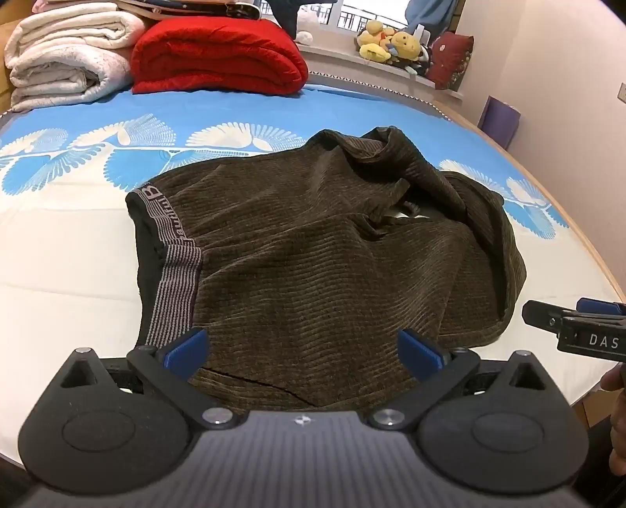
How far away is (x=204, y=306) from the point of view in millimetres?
246

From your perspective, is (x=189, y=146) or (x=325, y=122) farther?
(x=325, y=122)

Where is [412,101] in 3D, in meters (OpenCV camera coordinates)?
(0.541, -0.819, 1.252)

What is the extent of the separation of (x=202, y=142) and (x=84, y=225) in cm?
30.3

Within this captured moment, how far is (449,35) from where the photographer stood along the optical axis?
112.0 centimetres

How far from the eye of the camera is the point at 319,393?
0.233 metres

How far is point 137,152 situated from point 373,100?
95.8 centimetres

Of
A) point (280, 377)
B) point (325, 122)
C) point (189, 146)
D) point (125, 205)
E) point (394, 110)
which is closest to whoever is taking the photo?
point (280, 377)

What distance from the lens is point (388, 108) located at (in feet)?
3.316

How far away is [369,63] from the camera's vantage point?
1.187 m

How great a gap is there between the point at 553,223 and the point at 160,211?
1.013 meters

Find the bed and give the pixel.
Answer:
(567, 250)

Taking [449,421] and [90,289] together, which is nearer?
[449,421]

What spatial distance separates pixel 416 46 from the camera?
3.845 feet

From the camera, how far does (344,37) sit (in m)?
1.403

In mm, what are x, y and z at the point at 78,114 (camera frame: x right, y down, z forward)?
(-669, -435, 578)

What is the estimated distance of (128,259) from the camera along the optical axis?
30.2cm

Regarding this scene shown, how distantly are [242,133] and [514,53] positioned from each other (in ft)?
5.437
